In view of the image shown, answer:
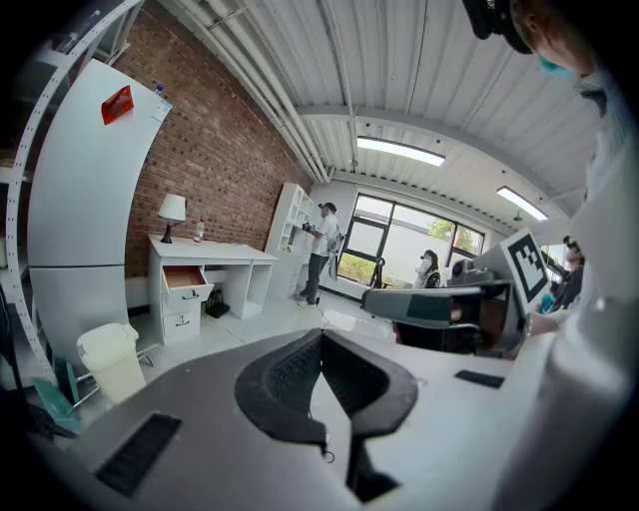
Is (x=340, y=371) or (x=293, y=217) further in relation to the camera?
(x=293, y=217)

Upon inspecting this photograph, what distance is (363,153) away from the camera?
2.45 meters

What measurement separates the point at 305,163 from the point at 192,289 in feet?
9.43

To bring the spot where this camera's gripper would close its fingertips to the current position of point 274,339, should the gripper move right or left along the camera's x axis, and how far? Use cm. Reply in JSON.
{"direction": "left", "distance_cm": 3.7}

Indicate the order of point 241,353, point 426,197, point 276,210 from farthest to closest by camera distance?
point 426,197 → point 276,210 → point 241,353

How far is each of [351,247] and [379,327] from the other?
79.58 inches

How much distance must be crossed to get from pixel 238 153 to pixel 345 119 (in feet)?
4.71

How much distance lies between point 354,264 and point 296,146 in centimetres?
289.2

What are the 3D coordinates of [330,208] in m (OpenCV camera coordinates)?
(0.199, -0.713, 2.281)

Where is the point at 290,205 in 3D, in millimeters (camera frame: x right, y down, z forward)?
(-471, -813, 2417)

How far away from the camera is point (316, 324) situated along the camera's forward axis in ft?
6.37

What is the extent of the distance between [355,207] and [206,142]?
3.30m

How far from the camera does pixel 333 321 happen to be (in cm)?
217.1

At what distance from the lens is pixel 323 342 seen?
9.8 centimetres

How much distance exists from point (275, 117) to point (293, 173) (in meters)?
1.19

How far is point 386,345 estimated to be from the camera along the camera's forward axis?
75 millimetres

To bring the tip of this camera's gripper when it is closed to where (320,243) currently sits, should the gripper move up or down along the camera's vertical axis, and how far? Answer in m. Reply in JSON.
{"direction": "up", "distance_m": 0.212}

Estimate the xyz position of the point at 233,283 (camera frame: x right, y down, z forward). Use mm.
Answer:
(-963, 344, 1551)

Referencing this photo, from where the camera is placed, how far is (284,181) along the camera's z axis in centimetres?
253.1

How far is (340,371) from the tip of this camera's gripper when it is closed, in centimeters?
3.7

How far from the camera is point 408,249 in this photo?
3.40 metres

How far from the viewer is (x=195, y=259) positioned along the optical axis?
90.4 centimetres

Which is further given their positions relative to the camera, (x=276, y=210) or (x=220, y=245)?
(x=276, y=210)

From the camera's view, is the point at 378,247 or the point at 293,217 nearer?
the point at 293,217

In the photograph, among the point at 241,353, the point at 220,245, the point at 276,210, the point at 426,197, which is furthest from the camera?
the point at 426,197

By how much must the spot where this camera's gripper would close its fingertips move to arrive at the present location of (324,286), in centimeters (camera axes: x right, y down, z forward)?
(15.6, 75.7, 347.4)

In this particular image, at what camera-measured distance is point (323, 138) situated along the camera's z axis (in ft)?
7.64
